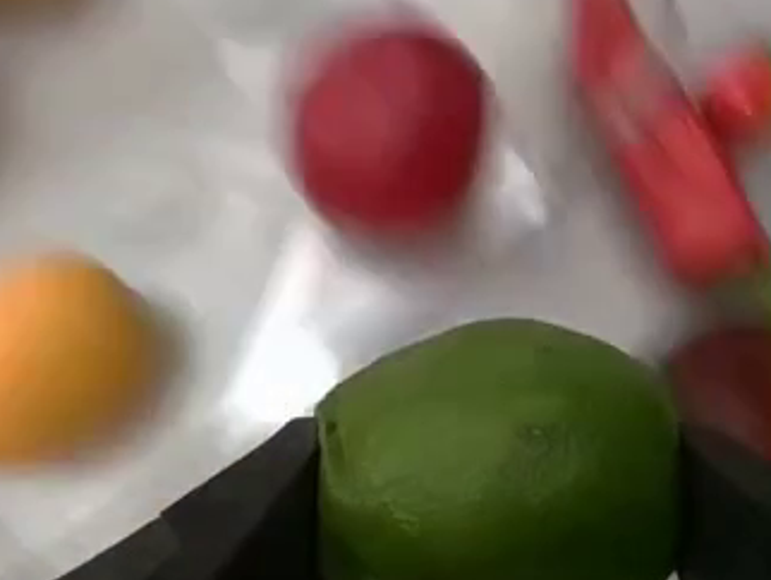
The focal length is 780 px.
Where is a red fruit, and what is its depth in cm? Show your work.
Location: (389, 104)
Edges: (390, 25), (390, 231)
Span in pixels = 231 - 25 = 206 px
Real span ≈ 6.1 cm
Distance from the camera = focal length · real span / span in pixels = 780 · 6.1 / 206 = 23.1 cm
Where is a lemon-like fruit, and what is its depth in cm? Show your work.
Location: (27, 367)
Edges: (7, 265), (45, 455)
Span in pixels = √((45 - 7)² + (455 - 265)²) = 194 px
Real span ≈ 5.8 cm
Distance from the camera = focal length · real span / span in pixels = 780 · 5.8 / 194 = 23.3 cm
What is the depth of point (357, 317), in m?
0.28
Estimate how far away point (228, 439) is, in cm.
27.0
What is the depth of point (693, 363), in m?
0.22
